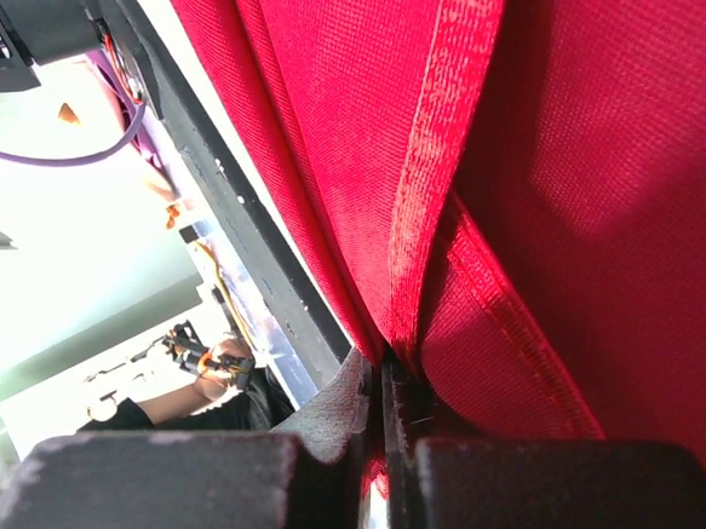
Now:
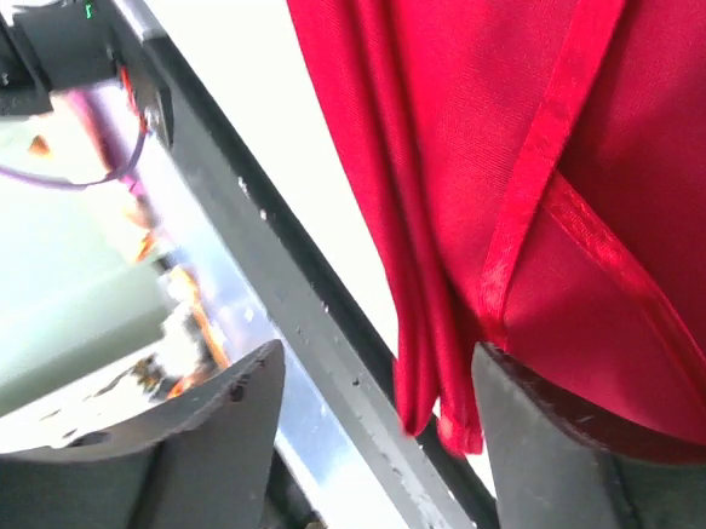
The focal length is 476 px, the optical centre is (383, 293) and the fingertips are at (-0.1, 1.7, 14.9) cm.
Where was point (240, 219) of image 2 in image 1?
[225, 200]
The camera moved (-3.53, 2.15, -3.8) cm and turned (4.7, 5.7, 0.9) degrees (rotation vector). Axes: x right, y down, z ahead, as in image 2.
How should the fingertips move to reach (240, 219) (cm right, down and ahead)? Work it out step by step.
In image 1: (225, 200)
Lens distortion: small
Without the rotation = (225, 200) rotated by (-4.7, -5.7, -0.9) degrees = (172, 240)
Shift in x = 172 - 240 = -68 px
Pixels from centre = 172 - 383 = -211 px
Depth = (focal length * move right - pixels from centre * move ahead) / shift = (476 * (-3.53) - (-211) * (-3.8)) / (-68) = (-1680.28 - 801.8) / (-68) = -2482.08 / (-68) = 36.5 cm
Right of the camera = (x - centre x) * depth / focal length = (240 - 383) * 36.5 / 476 = -11.0 cm
Down from the camera = (y - centre y) * depth / focal length = (219 - 293) * 36.5 / 476 = -5.7 cm
Offset = (right, down, depth) - fingertips = (-11.0, -5.7, 36.5) - (-0.1, 1.7, 14.9) = (-10.9, -7.4, 21.6) cm
Between the fingers? no
